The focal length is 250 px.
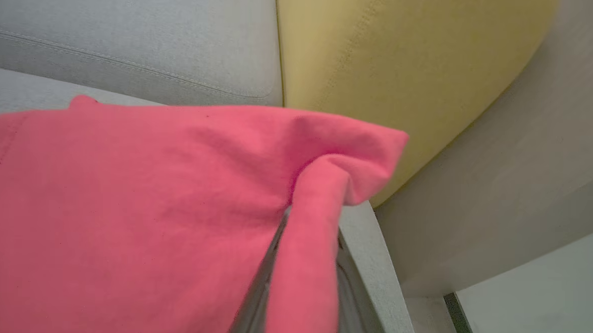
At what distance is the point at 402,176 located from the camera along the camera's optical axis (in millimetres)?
525

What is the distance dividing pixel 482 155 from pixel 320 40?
0.346 meters

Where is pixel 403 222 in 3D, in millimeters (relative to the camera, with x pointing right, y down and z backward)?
(251, 130, -560)

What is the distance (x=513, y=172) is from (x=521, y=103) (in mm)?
114

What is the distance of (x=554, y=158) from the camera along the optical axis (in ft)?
1.112

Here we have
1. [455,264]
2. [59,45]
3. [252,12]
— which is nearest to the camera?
[59,45]

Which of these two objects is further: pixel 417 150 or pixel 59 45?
pixel 417 150

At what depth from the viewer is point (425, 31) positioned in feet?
1.055

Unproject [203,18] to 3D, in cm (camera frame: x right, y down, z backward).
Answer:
(-18.1, -28.7, -51.5)

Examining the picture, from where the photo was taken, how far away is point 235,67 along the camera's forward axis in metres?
0.464

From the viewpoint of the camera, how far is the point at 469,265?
0.485 m

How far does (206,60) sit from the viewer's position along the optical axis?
435 mm

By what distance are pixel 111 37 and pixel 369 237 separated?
46.3 cm

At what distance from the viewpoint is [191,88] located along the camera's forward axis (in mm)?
403

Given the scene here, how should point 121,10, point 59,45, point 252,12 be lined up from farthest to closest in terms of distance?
point 252,12, point 121,10, point 59,45

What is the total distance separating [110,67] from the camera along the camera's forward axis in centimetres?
36.9

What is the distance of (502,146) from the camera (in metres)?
0.407

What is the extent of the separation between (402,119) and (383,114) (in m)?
0.036

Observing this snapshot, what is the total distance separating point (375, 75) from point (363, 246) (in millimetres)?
239

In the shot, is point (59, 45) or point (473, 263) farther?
point (473, 263)

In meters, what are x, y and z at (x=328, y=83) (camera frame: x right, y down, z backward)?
(0.049, -0.127, -0.395)

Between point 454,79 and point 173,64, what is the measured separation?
424mm
